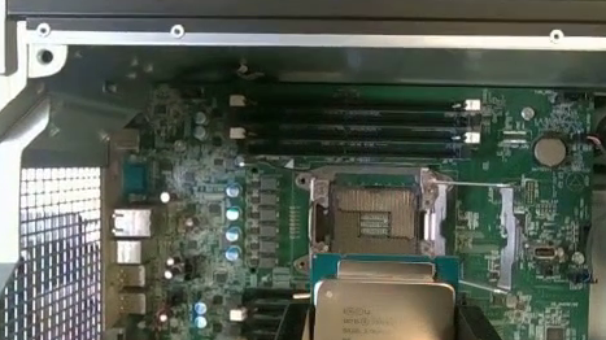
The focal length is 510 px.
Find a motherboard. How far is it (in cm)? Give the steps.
Pixel: (256, 183)
Edges: (114, 226), (588, 226)
Apparent span = 588 − 114 = 474 px
Physical span ≈ 30.4 cm
Distance from the camera = focal length × physical span ÷ apparent span = 510 × 30.4 ÷ 474 = 32.7 cm
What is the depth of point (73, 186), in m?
0.270
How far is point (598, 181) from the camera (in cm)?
35.1
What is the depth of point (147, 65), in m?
0.284
